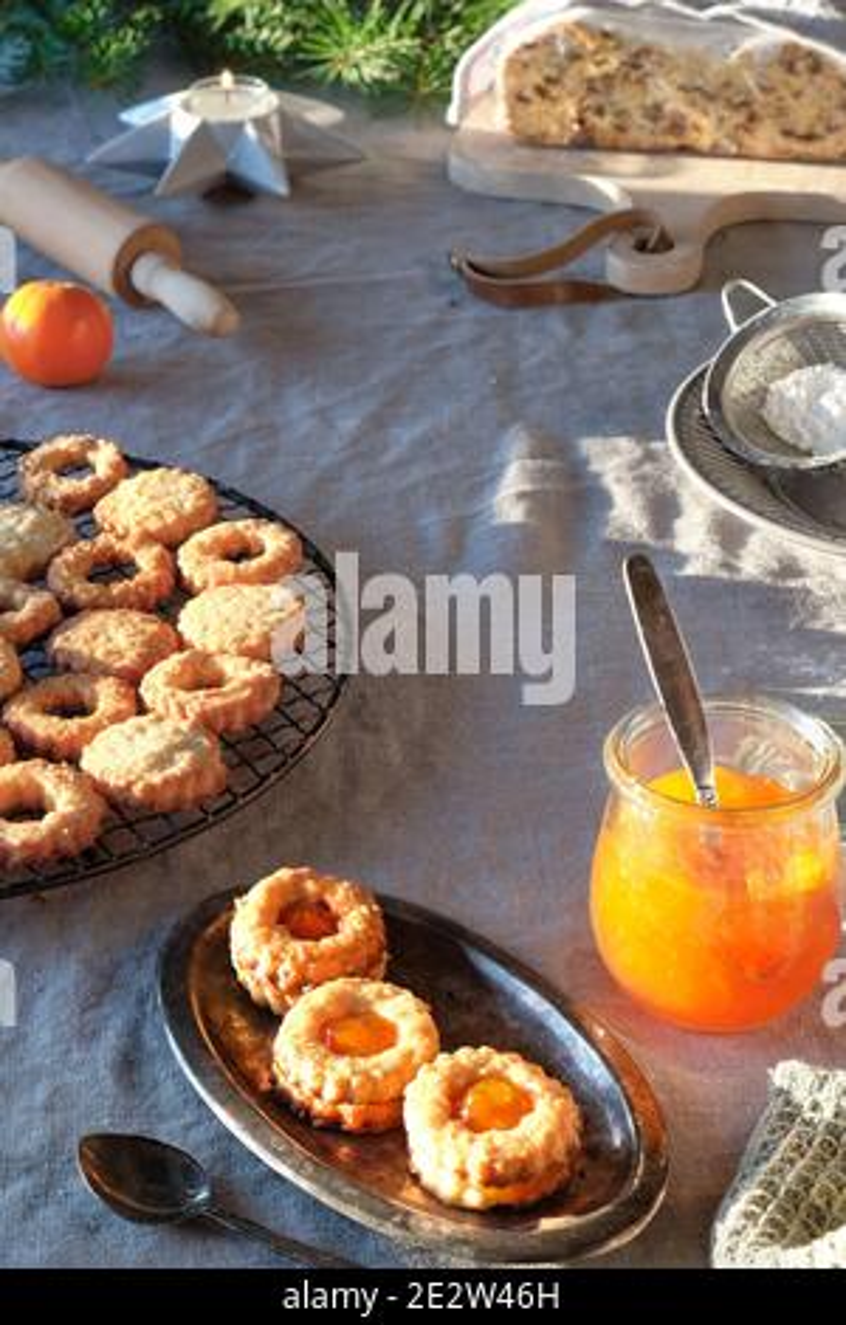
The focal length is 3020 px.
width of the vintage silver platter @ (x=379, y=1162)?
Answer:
9.0 centimeters
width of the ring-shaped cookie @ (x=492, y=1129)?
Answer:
5.0 centimeters
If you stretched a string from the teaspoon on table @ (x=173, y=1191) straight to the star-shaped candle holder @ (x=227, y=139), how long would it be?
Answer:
85.4 centimeters
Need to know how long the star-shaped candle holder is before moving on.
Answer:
14.0 centimeters
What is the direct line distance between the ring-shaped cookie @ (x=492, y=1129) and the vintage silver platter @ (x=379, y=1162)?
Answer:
3.4 centimeters
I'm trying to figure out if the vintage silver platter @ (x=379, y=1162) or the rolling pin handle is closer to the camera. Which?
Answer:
The vintage silver platter
